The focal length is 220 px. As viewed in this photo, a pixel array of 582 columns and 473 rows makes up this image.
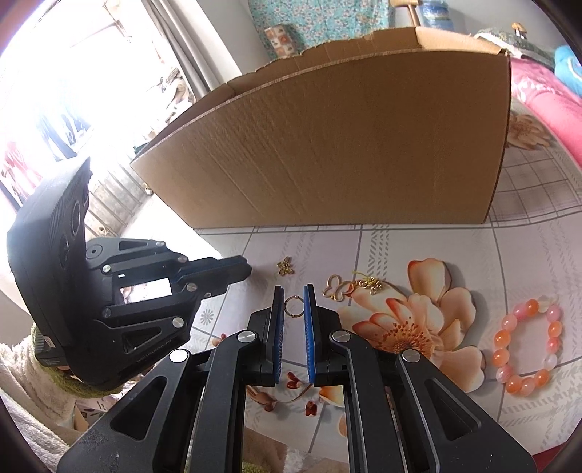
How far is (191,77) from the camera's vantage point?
4.673ft

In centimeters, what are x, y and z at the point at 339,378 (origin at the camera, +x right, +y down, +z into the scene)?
(1.5, 4.8, 6.6)

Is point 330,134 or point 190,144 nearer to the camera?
point 330,134

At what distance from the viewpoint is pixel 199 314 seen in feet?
0.653

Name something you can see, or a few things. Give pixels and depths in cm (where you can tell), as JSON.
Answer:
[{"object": "small gold butterfly charm", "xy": [286, 266], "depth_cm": 19.1}, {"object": "open cardboard box", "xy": [346, 153], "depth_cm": 12.3}, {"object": "floral tablecloth", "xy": [418, 247], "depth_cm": 15.0}, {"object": "thin gold ring", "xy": [293, 305]}]

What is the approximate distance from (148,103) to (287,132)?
10.407 ft

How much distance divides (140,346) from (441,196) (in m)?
0.196

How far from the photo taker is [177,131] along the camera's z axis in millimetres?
135

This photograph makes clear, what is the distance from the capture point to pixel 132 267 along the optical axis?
4.75 inches

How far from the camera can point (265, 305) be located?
0.178m

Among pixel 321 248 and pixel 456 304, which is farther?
pixel 321 248

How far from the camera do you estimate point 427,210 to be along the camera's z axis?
141 mm

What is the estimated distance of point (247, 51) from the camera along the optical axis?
4.879ft

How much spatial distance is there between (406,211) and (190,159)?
175 millimetres

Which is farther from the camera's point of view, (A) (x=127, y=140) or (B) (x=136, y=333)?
(A) (x=127, y=140)

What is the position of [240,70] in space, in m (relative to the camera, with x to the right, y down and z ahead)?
(-0.491, -1.464, 1.474)

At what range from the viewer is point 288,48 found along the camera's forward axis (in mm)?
1532

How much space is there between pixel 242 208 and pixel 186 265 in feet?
0.273
